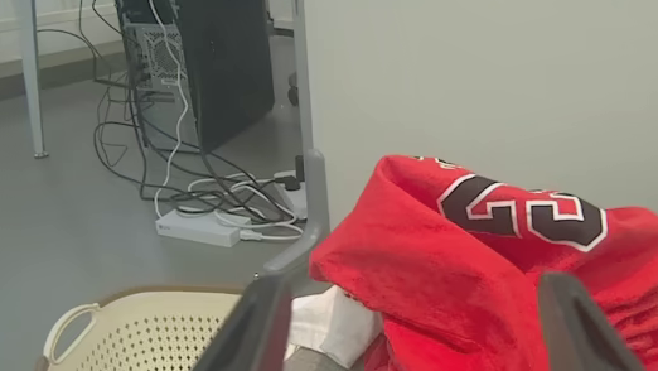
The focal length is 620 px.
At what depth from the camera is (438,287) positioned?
1.027 feet

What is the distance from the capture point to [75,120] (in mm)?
2685

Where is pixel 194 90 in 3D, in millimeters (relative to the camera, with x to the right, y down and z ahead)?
(-380, -272, 1913)

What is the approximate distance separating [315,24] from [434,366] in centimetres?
86.7

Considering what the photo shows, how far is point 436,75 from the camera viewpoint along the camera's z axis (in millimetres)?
971

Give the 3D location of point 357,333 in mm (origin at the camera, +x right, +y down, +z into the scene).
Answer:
(17, 89, 367)

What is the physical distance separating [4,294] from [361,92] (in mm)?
1039

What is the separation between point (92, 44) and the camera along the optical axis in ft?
9.745

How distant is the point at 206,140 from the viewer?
78.39 inches

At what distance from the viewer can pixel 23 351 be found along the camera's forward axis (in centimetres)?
132.9

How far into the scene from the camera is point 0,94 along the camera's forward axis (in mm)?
3004

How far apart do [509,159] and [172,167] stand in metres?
1.335

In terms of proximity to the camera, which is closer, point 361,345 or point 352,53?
point 361,345

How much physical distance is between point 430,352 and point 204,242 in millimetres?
1438

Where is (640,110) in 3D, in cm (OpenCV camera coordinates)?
(41.0, -10.2, 77.8)

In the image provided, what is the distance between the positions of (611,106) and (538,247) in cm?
56.7

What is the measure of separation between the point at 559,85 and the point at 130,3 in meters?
1.393

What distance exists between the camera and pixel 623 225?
0.313 metres

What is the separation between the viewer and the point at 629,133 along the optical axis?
0.798 metres
